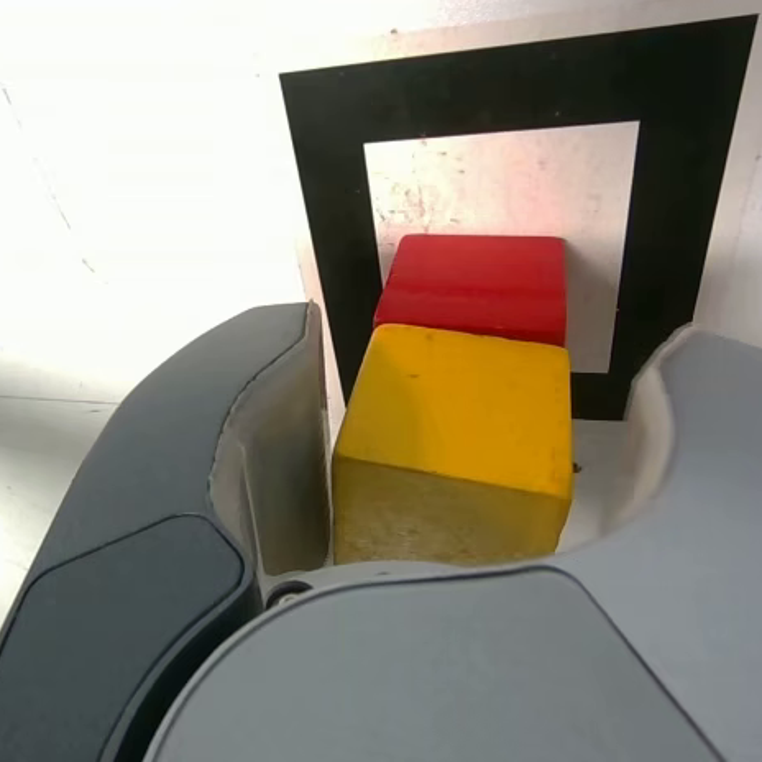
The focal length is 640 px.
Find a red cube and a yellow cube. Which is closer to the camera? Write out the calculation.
Red cube: at (500, 286), depth ≈ 14.4 cm
Yellow cube: at (452, 454), depth ≈ 10.9 cm
Depths: 10.9 < 14.4
Answer: yellow cube
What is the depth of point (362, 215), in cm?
16.9
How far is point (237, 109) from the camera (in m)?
0.159
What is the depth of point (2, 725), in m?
0.058
